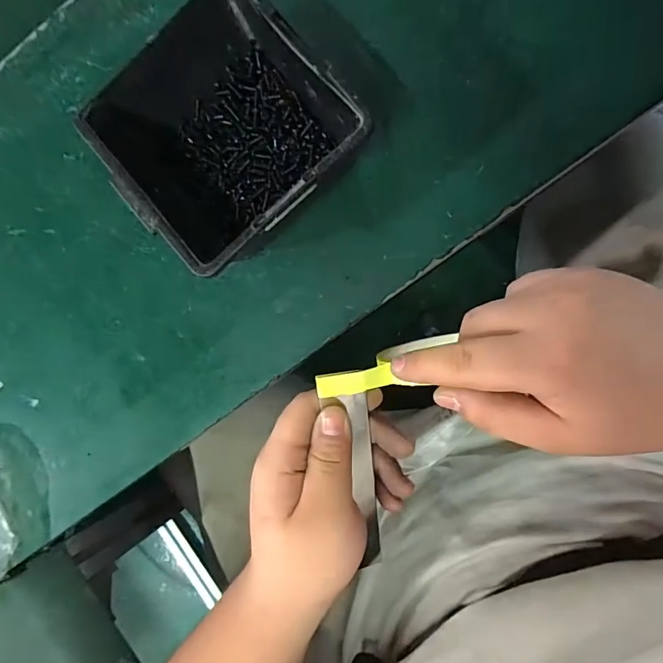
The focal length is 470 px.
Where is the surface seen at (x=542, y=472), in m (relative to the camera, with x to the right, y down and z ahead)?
(0.140, 0.094, 0.298)

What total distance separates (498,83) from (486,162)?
0.047 metres

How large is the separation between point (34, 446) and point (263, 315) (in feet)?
0.625

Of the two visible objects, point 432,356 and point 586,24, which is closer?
point 432,356

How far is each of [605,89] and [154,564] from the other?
4.042 feet

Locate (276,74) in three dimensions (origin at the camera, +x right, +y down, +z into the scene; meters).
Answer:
(-0.032, -0.152, 0.285)

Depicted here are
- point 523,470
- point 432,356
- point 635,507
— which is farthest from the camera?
point 523,470

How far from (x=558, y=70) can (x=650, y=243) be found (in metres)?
0.174

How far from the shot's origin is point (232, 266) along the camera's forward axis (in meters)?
0.298

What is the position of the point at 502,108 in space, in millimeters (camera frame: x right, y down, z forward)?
(101, -132, 277)

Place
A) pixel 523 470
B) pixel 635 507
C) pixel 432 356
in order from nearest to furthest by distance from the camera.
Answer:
1. pixel 432 356
2. pixel 635 507
3. pixel 523 470

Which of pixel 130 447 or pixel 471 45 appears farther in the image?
pixel 130 447

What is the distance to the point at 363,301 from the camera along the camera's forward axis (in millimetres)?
290

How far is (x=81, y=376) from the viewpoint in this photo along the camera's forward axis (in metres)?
0.323

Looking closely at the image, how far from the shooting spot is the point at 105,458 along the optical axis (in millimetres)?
319

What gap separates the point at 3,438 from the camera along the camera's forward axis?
33.6 cm

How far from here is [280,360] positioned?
0.296 metres

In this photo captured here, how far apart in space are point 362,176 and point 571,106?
0.128 metres

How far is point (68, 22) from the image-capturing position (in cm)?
32.7

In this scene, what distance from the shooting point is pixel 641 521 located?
0.842 feet

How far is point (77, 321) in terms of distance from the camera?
321 mm

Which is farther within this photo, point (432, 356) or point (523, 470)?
point (523, 470)

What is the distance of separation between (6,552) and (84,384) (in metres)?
0.128
